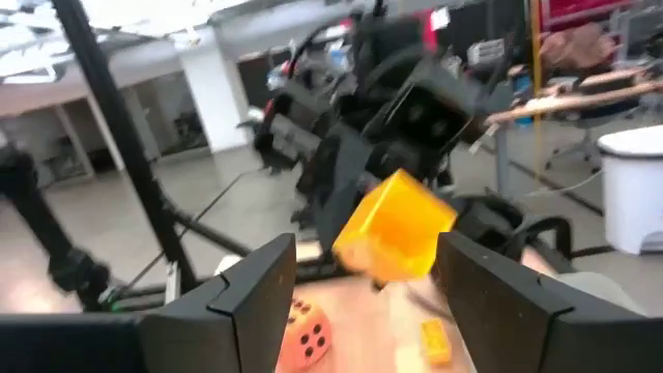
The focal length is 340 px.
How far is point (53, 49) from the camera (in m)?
4.356
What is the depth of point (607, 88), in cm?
206.9
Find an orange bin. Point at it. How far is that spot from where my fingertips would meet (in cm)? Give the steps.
Where the fingertips would meet: at (365, 245), depth ≈ 10.9 cm
Orange bin: at (385, 245), depth ≈ 13.4 cm
Ahead = object depth − fingertip depth = 13.4 − 10.9 = 2.5 cm
Right of the fingertips ≈ 1.1 cm
Down from the fingertips ≈ 0.4 cm
Distance = √(ahead² + right² + down²) = √(2.5² + 1.1² + 0.4²) = 2.8 cm
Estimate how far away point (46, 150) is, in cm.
505.3
